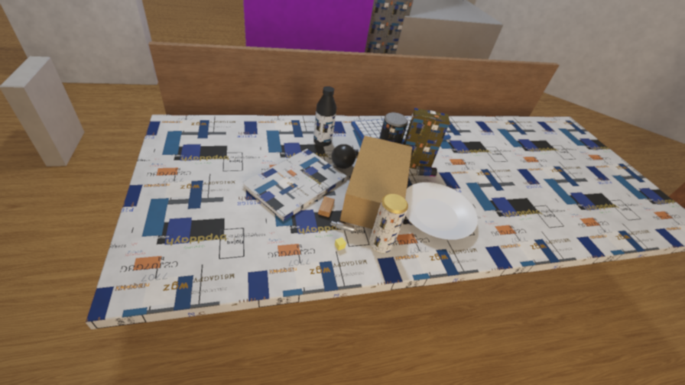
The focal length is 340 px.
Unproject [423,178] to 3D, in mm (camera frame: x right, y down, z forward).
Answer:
(223, -39, 941)

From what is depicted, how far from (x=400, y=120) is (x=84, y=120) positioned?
1928 mm

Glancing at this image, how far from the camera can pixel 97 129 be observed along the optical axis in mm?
1888

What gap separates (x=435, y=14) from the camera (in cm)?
232.8

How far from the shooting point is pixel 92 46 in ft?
6.779

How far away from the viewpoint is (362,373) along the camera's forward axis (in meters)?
1.158

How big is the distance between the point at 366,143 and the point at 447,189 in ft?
0.799

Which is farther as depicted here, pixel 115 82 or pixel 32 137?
pixel 115 82

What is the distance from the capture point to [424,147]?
2.988 ft

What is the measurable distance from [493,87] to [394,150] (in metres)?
0.803

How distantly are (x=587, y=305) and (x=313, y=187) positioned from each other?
141.2 cm

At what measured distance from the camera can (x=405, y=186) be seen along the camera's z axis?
76.9cm

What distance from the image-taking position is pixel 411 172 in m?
0.953

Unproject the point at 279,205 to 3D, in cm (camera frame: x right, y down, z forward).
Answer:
(-14.4, 2.9, 77.5)

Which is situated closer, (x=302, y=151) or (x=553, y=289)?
(x=302, y=151)

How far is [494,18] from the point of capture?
2470mm

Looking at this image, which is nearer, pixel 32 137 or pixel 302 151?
pixel 302 151
